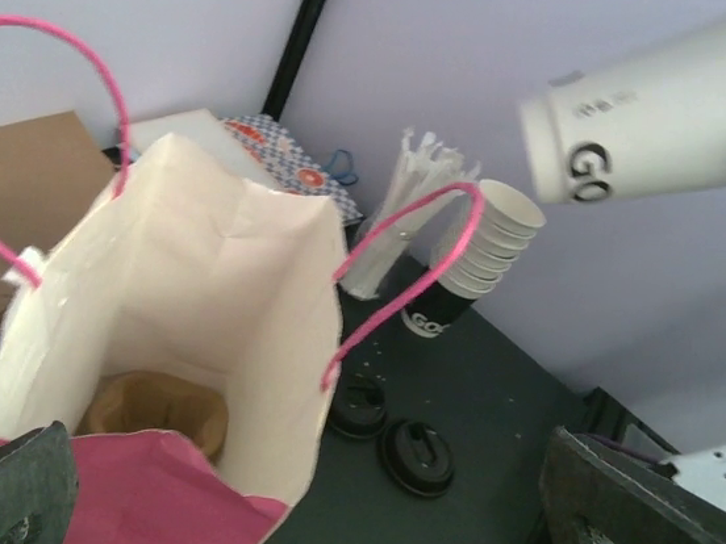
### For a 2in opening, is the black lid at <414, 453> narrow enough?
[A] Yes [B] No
B

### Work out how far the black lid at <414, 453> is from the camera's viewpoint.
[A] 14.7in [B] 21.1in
B

